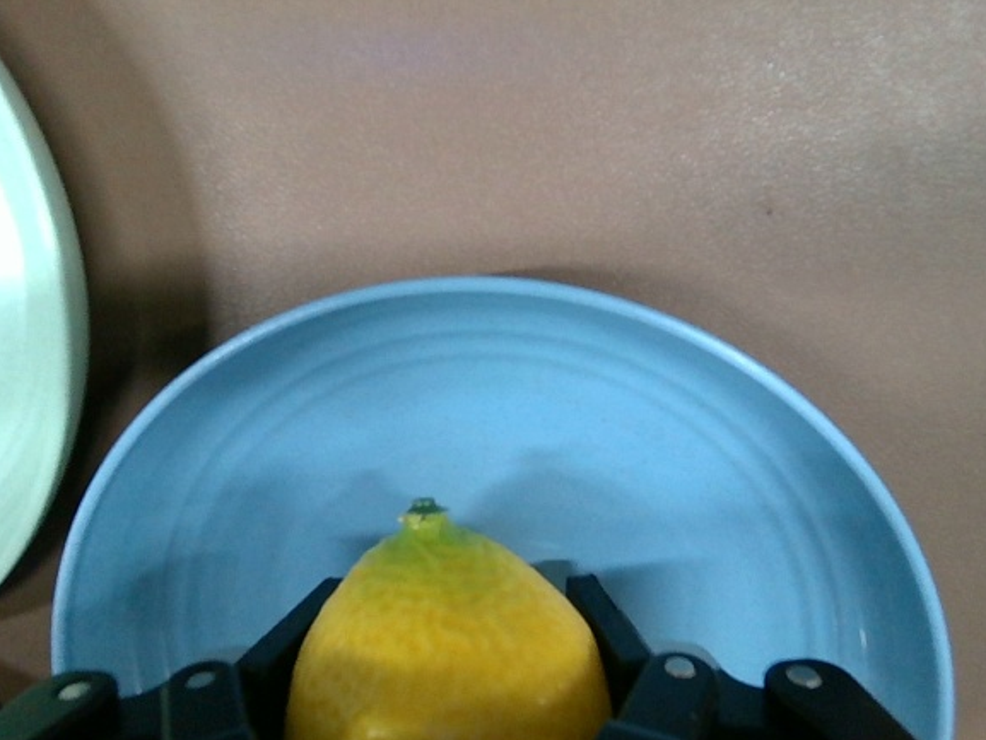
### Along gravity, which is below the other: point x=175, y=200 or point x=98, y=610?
point x=175, y=200

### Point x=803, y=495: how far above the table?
0.017 m

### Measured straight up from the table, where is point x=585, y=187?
0.000 m

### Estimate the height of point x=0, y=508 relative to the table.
0.019 m

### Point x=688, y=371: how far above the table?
0.019 m

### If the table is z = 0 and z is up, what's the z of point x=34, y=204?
0.022 m

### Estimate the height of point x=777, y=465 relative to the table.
0.017 m

